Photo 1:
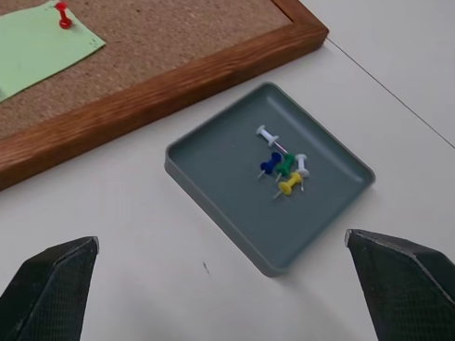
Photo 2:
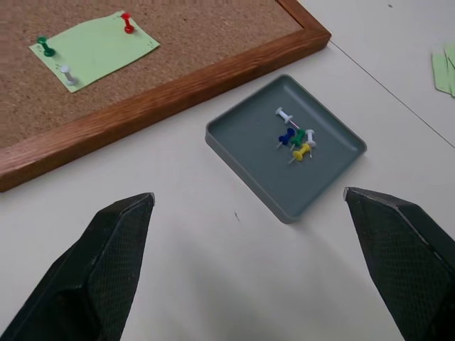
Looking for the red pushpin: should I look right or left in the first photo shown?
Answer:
Left
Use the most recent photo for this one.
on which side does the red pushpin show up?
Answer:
Left
